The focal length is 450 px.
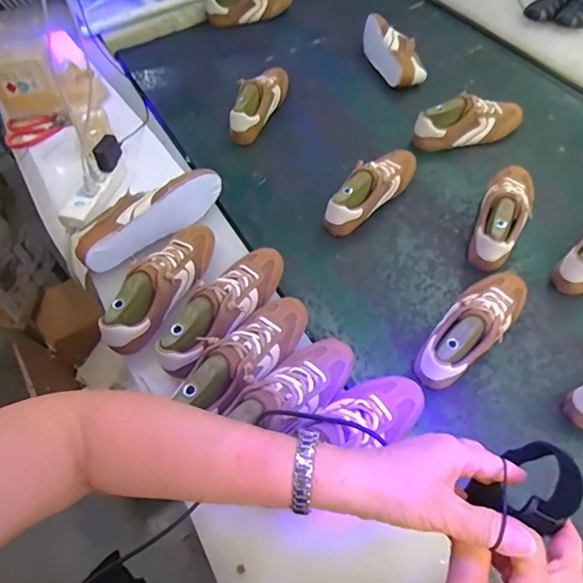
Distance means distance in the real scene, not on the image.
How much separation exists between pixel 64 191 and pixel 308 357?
0.68m

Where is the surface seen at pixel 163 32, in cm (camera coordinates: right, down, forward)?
(-33.8, -68.5, 119.8)

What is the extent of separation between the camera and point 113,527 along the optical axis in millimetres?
893

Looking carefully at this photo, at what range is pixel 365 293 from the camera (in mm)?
759

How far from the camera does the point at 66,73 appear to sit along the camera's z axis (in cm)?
94.7

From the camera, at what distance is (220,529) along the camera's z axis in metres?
0.52

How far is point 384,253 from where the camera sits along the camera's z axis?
0.80 m

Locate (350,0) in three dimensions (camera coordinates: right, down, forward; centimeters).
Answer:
(16.5, -82.0, 127.5)

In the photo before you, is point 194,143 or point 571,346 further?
point 194,143

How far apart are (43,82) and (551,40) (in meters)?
1.15

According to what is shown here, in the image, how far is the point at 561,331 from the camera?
0.72 m

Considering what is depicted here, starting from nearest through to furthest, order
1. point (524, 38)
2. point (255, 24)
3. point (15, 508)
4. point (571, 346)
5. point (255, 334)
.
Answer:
1. point (15, 508)
2. point (255, 334)
3. point (571, 346)
4. point (524, 38)
5. point (255, 24)

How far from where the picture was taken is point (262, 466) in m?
0.31

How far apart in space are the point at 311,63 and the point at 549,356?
86.2 cm

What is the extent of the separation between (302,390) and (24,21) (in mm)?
1131

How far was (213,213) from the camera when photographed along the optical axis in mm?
791

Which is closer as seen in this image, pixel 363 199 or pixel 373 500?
pixel 373 500

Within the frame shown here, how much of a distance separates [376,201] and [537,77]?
0.60m

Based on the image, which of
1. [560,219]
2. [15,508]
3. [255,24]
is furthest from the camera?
[255,24]

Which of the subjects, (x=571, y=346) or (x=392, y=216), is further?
(x=392, y=216)

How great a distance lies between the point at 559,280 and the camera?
0.74 meters

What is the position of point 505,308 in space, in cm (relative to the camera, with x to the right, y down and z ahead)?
(31.5, 2.4, 66.5)

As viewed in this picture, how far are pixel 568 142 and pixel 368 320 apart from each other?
60.5 centimetres
